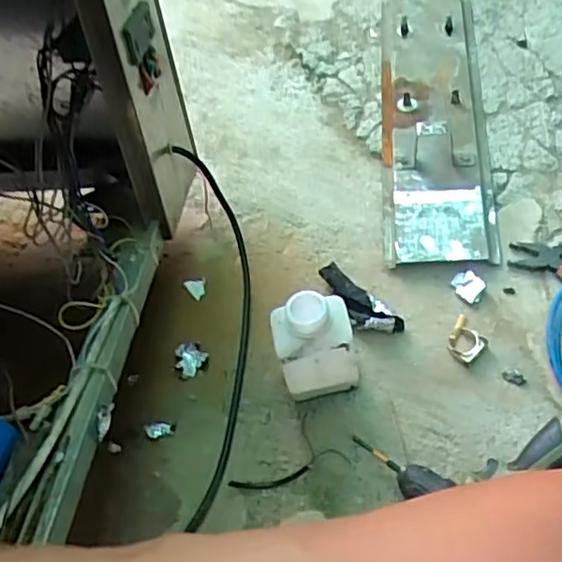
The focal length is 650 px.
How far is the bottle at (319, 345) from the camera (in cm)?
69.9
